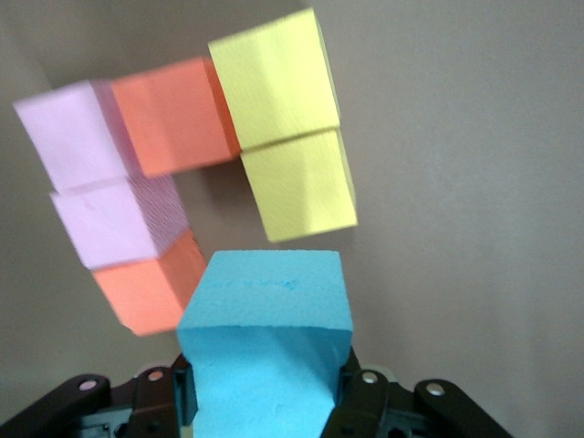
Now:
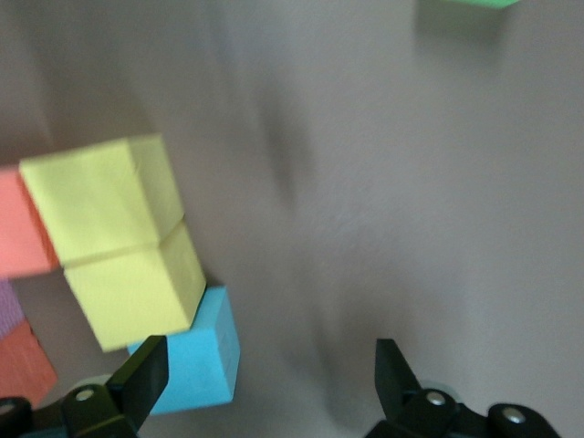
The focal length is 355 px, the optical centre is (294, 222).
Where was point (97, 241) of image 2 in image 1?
[277, 123]
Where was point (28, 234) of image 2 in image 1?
[212, 122]
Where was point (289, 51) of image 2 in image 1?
out of view
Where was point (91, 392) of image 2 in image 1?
on the gripper
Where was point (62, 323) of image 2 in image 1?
[220, 232]
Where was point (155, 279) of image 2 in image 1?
[330, 166]
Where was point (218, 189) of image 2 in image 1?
[380, 84]
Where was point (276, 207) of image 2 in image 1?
[444, 102]
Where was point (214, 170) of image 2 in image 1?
[377, 62]
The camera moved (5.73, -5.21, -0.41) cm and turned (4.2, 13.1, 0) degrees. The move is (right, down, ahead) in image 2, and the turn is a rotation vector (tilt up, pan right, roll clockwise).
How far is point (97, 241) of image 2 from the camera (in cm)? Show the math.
In image 1: (277, 123)
Lens distortion: small
With the camera's turn undone = (277, 123) rotated by (-4.2, -13.1, 0) degrees = (194, 147)
Shift in x = 194 - 97 = 97 px
Pixels from centre = 194 - 294 = -100 px
Depth = (focal length * move right - pixels from centre * move ahead) / shift = (355 * 5.73 - (-100) * (-0.41)) / 97 = (2034.15 - 41) / 97 = 1993.15 / 97 = 20.5 cm
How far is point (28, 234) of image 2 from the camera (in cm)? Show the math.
In image 1: (212, 122)
Lens distortion: small
With the camera's turn undone = (212, 122) rotated by (-4.2, -13.1, 0) degrees = (123, 143)
Shift in x = 123 - 28 = 95 px
Pixels from centre = 123 - 294 = -171 px
Depth = (focal length * move right - pixels from centre * move ahead) / shift = (355 * 5.73 - (-171) * (-0.41)) / 95 = (2034.15 - 70.11) / 95 = 1964.04 / 95 = 20.7 cm
